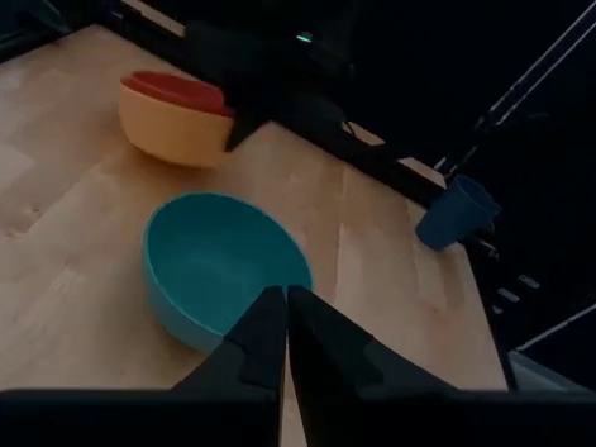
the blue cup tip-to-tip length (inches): 5
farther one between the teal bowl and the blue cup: blue cup
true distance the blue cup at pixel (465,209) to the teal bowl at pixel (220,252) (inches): 16
